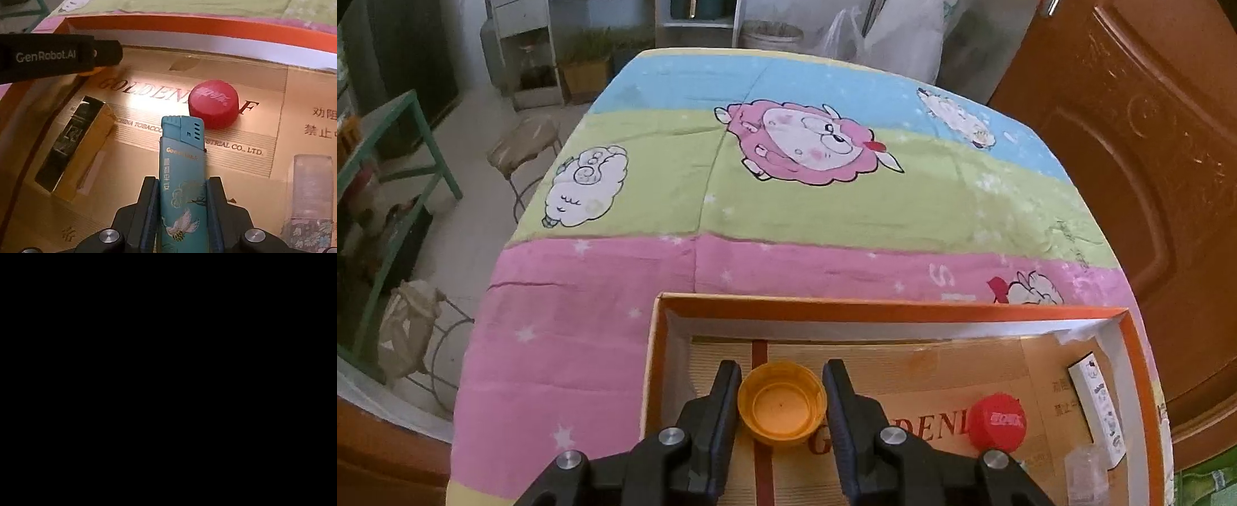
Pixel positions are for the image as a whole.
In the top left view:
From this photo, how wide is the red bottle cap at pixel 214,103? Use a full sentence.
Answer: For the red bottle cap at pixel 214,103, the width is 2.9 cm.
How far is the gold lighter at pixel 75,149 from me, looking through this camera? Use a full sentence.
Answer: The distance from the camera to the gold lighter at pixel 75,149 comes out to 13.6 cm.
